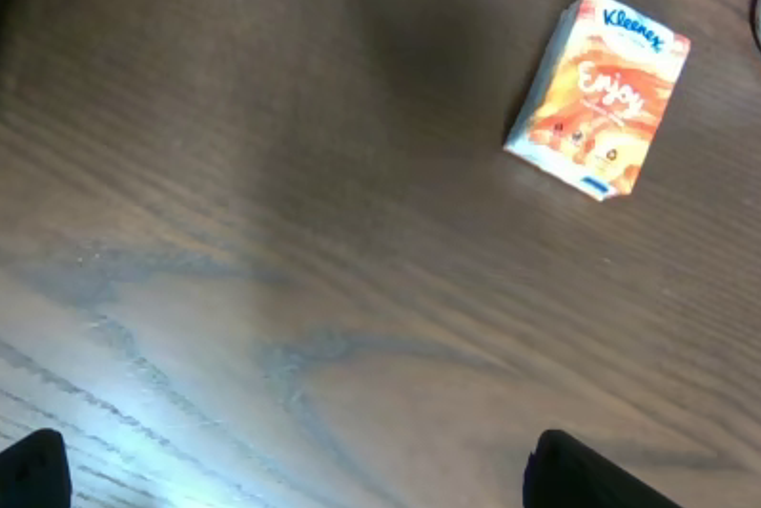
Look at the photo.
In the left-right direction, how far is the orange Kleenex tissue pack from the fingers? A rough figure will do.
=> 12 centimetres right
